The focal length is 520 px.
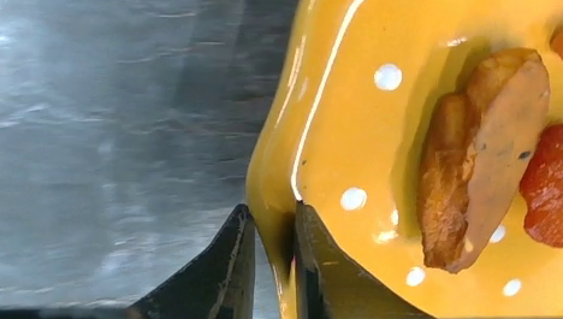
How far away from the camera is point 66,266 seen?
151 mm

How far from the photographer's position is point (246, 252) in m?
0.112

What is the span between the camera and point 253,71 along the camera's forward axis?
144 millimetres

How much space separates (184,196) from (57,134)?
0.039 meters

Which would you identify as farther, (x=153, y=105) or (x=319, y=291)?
(x=153, y=105)

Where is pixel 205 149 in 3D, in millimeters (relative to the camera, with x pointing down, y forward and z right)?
(-3, 148, -22)

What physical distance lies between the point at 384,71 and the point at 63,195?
96 mm

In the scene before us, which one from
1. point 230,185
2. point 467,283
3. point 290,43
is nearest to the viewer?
point 290,43

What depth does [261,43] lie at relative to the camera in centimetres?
14.1

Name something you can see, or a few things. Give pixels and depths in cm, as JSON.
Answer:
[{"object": "orange plate", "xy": [437, 21], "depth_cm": 14.3}]

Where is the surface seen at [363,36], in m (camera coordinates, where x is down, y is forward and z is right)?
(-0.033, 0.140, 0.022)

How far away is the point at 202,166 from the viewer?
150mm

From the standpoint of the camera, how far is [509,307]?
19.1 centimetres

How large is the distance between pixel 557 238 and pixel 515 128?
4.5 cm

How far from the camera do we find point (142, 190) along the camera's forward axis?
148 mm

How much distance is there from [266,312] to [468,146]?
0.282ft

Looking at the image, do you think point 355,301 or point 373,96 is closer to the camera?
point 355,301

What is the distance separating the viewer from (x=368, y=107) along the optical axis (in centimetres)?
14.8
